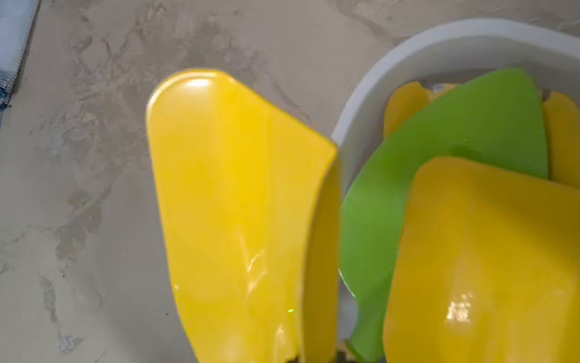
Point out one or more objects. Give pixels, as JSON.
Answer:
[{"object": "yellow spatula", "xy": [240, 219]}]

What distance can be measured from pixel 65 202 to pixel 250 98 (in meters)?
0.335

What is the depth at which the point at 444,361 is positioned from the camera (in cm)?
16.3

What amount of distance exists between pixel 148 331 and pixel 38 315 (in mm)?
125

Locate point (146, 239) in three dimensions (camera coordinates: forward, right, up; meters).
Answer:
(0.326, -0.096, -0.034)

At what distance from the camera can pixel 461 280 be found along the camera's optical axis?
0.157 m

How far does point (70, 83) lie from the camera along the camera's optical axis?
39.8cm

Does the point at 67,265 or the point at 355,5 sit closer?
the point at 355,5

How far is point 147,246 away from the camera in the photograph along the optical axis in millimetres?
325

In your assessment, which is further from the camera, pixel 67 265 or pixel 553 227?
pixel 67 265

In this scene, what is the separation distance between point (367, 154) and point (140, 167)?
0.204m

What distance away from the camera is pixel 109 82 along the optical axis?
368 millimetres

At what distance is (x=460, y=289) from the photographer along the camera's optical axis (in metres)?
0.157

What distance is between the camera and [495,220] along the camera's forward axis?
14.8 centimetres

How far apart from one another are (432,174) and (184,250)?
9.0 centimetres

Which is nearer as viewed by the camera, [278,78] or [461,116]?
[461,116]

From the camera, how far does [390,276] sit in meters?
0.184

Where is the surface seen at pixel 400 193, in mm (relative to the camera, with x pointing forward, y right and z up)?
(175, 42, -4)
